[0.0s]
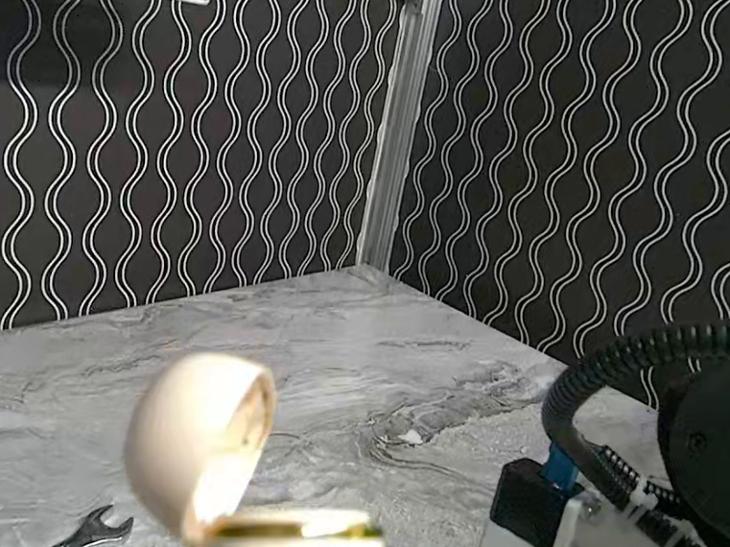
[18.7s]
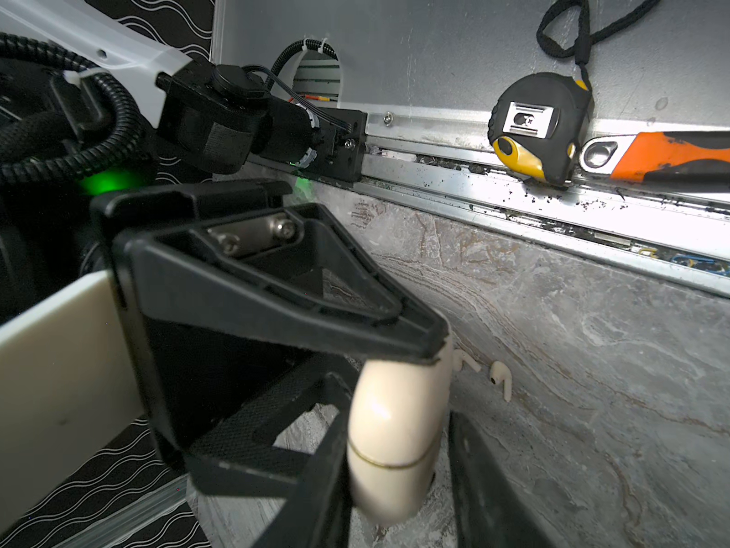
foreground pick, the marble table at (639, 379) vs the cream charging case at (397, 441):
The cream charging case.
